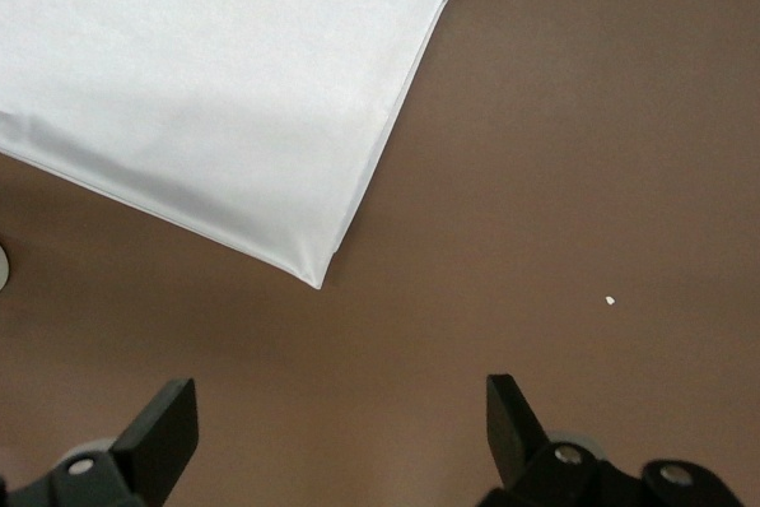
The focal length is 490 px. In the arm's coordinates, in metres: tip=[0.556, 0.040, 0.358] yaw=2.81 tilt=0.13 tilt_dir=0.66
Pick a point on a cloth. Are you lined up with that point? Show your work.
Cloth: at (201, 57)
Spot straight below the gripper: (385, 184)
Offset right in the image ≈ -0.182 m
Offset up in the image ≈ 0.131 m
Image right, in the arm's axes = (cos(yaw), sin(yaw)) = (cos(2.81), sin(2.81)) = (-0.946, 0.326)
Image up, in the arm's axes = (-sin(yaw), cos(yaw)) = (-0.326, -0.946)
Move = offset right × image right + offset up × image up = -0.182 × (-0.946, 0.326) + 0.131 × (-0.326, -0.946) = (0.129, -0.183) m
Target = tip + move = (0.556, 0.040) + (0.129, -0.183) = (0.685, -0.143) m
Distance to move = √(0.129² + (-0.183)²) = 0.224 m
Lined up (within 0.02 m)? 0.224 ≥ 0.02, so no
